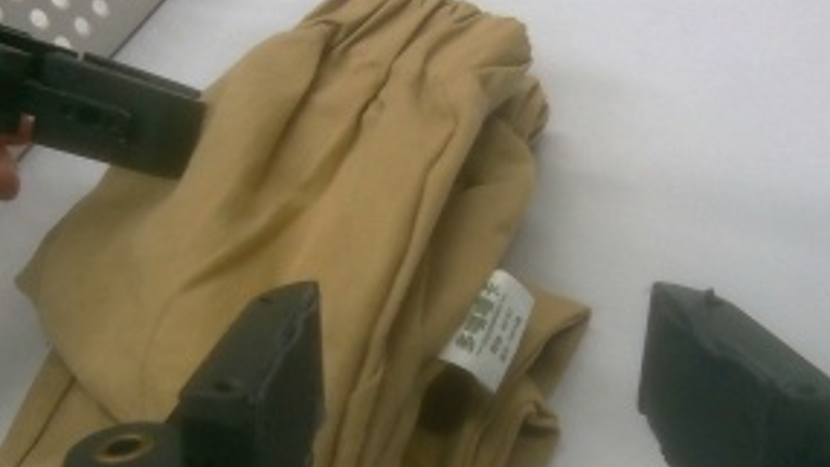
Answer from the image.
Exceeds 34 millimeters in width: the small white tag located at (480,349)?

Nope.

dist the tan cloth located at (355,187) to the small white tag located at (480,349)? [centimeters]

5.5 centimeters.

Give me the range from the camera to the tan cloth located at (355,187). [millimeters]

166 millimeters.

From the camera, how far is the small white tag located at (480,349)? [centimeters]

14.8 centimeters.

